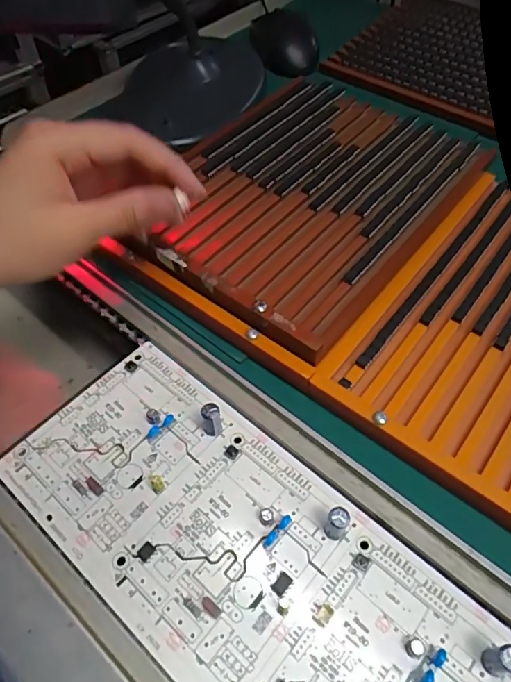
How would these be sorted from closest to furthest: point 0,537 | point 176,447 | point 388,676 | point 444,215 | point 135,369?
point 388,676
point 0,537
point 176,447
point 135,369
point 444,215

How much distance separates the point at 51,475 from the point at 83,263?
139 mm

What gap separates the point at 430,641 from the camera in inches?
8.55

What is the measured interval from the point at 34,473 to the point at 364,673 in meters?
0.19

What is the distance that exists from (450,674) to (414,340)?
0.16m

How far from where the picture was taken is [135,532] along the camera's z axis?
24.4 centimetres

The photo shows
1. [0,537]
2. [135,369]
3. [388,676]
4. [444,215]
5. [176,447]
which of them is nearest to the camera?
[388,676]

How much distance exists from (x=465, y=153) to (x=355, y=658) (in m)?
0.33

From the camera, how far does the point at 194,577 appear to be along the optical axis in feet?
0.76

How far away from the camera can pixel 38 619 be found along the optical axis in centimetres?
21.1

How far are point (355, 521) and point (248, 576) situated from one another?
0.195 feet

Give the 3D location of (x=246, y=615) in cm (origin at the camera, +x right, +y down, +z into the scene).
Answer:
(-0.4, 12.5, 22.3)

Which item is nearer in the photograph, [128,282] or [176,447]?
[176,447]

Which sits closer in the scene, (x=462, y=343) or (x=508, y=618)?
(x=508, y=618)

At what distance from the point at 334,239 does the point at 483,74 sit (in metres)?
0.28

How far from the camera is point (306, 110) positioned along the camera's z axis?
399 millimetres

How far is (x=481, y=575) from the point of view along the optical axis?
0.741 ft

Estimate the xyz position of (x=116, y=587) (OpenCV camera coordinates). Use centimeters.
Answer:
(-6.6, 11.6, 23.0)

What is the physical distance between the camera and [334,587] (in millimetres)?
229

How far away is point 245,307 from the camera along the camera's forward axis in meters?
0.27

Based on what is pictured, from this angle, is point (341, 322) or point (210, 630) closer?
point (210, 630)

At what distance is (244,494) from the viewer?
0.838 ft

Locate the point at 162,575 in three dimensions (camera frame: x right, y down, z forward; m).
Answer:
(-0.045, 0.112, 0.233)
